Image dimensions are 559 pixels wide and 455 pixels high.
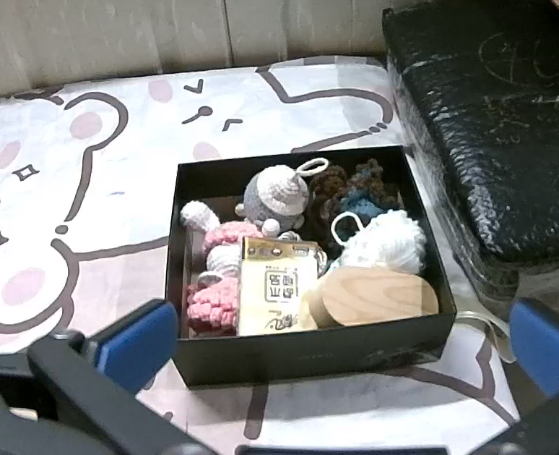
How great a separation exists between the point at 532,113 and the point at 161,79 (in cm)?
44.2

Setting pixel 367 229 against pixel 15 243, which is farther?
pixel 15 243

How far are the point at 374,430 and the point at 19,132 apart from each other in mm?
540

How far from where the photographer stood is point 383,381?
0.39 meters

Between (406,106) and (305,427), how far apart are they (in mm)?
336

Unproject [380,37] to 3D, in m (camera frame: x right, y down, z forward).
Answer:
(0.126, -0.241, 0.643)

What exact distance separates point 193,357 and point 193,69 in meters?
0.42

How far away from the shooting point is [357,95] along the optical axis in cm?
61.1

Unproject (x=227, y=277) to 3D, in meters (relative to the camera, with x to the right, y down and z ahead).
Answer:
(-0.041, 0.039, 0.416)

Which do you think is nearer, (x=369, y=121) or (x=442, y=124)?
(x=442, y=124)

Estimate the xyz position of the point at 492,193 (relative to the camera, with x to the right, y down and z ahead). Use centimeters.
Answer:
(17.2, -2.6, 40.9)

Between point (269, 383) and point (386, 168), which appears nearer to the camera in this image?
point (269, 383)

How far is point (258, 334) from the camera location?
35.4 centimetres

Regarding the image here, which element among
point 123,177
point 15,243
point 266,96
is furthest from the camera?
point 266,96

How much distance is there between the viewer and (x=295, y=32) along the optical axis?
63.4 cm

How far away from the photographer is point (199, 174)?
1.543 ft

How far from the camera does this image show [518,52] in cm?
50.0

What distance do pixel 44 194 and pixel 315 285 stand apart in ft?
1.13

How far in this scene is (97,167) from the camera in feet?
1.87

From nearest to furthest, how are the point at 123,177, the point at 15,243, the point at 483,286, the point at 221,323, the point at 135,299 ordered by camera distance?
the point at 221,323 → the point at 483,286 → the point at 135,299 → the point at 15,243 → the point at 123,177

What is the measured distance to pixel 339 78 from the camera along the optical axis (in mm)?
633

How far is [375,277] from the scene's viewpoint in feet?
1.21

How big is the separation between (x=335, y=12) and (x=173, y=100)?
0.22 m
